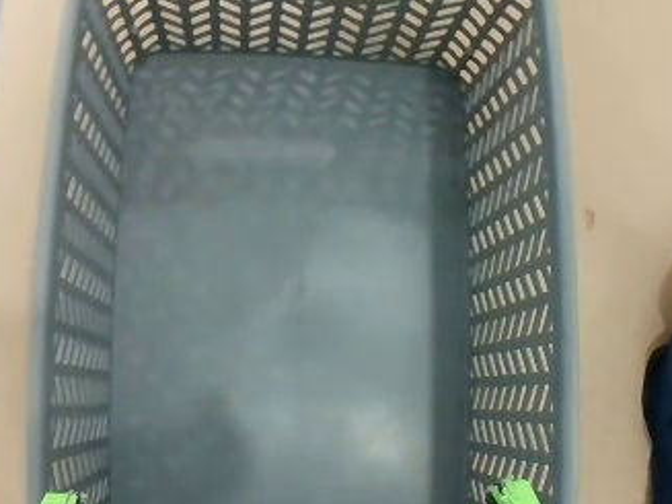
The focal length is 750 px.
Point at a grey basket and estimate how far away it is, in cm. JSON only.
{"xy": [307, 262], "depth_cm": 42.0}
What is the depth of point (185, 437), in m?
0.401
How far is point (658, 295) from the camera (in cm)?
44.9
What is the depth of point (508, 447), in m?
0.361
